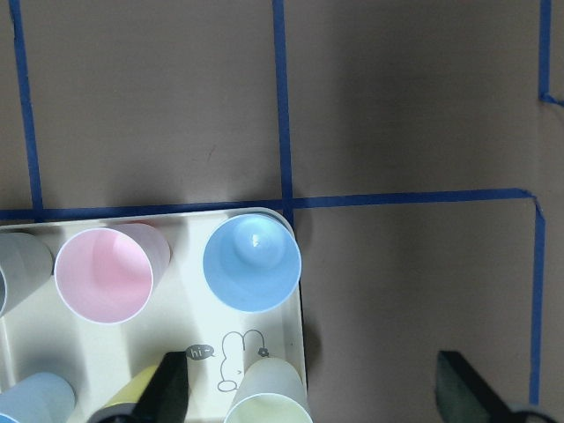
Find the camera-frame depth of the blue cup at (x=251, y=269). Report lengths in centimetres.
39.0 centimetres

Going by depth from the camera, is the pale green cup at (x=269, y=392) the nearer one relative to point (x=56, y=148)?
yes

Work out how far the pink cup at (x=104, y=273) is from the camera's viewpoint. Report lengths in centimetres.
36.8 centimetres

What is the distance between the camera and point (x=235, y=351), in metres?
0.410 metres

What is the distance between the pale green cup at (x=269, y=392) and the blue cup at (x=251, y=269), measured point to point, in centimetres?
11.1 centimetres

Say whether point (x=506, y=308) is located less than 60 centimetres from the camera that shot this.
yes

